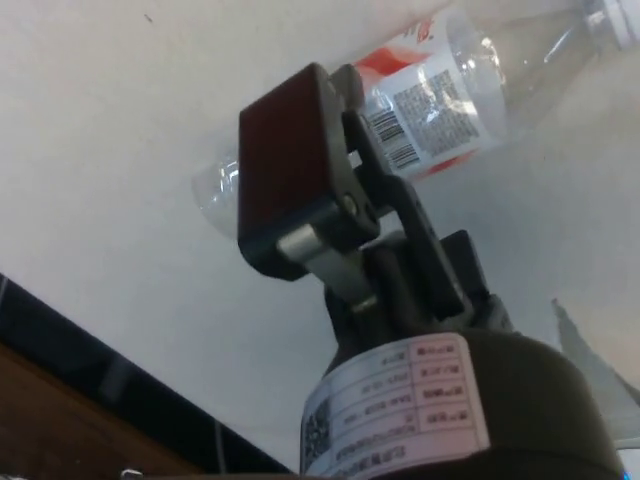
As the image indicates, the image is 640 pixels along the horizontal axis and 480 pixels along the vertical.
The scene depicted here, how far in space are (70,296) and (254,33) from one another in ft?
1.006

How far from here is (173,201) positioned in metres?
0.410

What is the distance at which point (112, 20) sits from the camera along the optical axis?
32.1cm

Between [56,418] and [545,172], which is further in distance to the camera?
[56,418]

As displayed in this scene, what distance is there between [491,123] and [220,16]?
5.85 inches

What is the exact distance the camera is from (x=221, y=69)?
1.083 ft

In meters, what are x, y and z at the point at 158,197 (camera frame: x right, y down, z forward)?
(-0.110, -0.036, 0.410)

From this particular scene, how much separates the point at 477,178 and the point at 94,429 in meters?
0.643

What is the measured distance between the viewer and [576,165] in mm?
335

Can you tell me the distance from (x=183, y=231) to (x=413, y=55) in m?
0.235

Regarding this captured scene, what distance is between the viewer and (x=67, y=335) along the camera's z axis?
66.8cm

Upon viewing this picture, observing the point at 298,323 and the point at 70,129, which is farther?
the point at 298,323

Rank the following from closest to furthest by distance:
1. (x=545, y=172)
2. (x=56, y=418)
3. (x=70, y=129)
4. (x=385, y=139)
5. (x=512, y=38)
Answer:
1. (x=512, y=38)
2. (x=385, y=139)
3. (x=545, y=172)
4. (x=70, y=129)
5. (x=56, y=418)

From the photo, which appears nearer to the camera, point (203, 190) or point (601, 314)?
point (203, 190)

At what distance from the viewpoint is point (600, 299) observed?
0.405 meters

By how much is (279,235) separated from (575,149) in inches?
9.40

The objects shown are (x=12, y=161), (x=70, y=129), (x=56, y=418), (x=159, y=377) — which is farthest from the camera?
(x=56, y=418)

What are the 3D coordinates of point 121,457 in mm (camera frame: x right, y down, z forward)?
(-275, 284, 842)

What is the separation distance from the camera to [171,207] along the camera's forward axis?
415 mm

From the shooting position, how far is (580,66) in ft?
0.835

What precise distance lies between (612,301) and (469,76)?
233 millimetres

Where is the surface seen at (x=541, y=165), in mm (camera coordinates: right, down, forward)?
(121, -47, 338)

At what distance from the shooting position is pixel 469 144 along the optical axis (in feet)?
0.847
